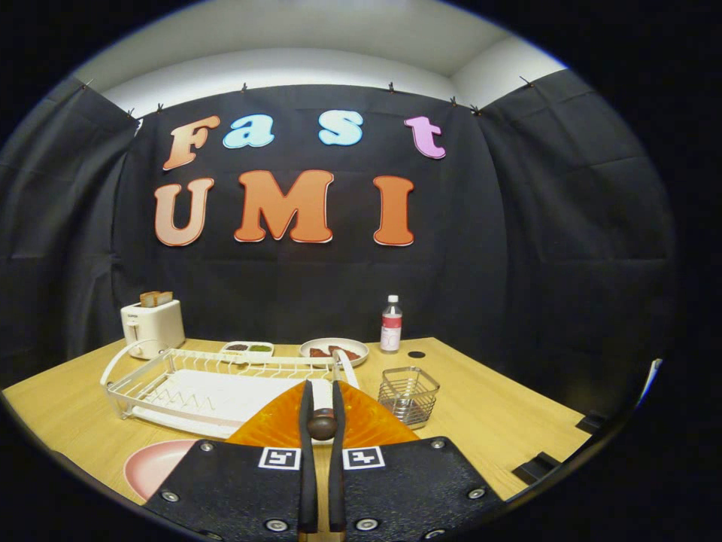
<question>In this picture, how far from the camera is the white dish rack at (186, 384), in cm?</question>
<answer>34.2</answer>
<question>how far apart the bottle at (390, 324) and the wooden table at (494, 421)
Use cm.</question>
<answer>42.9</answer>
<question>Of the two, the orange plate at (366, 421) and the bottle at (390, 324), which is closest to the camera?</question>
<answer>orange plate</answer>
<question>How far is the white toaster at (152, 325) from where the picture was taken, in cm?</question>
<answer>41.9</answer>
